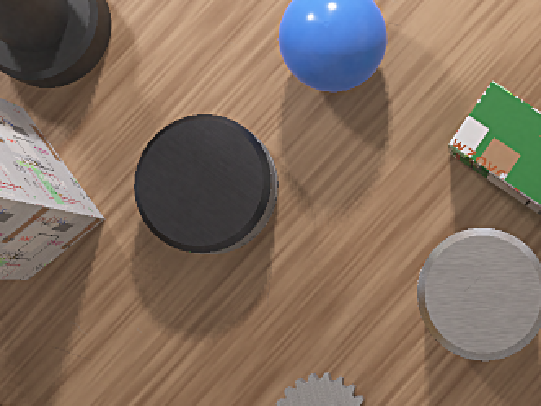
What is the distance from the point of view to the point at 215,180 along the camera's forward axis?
63.4 cm

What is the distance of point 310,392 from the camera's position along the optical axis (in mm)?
637

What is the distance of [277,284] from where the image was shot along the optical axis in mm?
657

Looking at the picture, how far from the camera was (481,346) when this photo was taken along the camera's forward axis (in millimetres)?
514

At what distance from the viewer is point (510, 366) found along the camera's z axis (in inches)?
24.74

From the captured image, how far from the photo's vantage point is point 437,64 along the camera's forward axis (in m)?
0.651

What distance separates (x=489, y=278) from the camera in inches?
20.30
